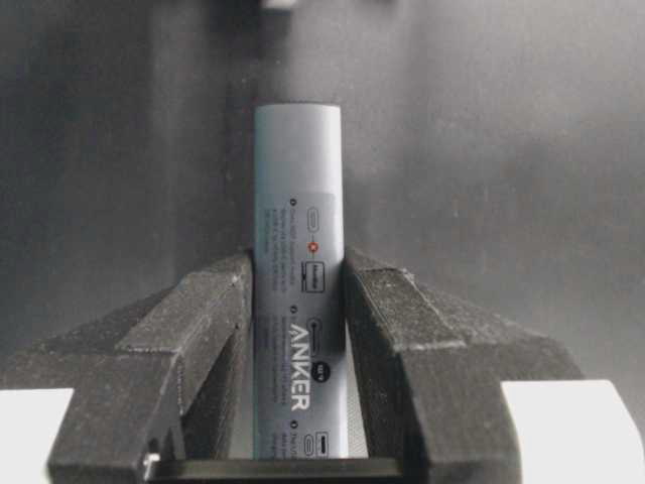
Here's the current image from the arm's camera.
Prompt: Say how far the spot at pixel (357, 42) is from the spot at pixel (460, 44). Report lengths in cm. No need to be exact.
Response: 3 cm

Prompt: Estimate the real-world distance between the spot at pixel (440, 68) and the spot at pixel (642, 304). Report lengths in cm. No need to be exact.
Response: 9 cm

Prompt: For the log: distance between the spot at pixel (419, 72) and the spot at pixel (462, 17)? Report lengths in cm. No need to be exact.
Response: 2 cm

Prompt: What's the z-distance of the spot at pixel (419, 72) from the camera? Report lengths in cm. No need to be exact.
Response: 19 cm

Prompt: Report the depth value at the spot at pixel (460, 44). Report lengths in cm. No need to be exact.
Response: 19 cm

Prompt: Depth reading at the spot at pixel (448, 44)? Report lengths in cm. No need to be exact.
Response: 19 cm

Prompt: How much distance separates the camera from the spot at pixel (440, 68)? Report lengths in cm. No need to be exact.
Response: 19 cm

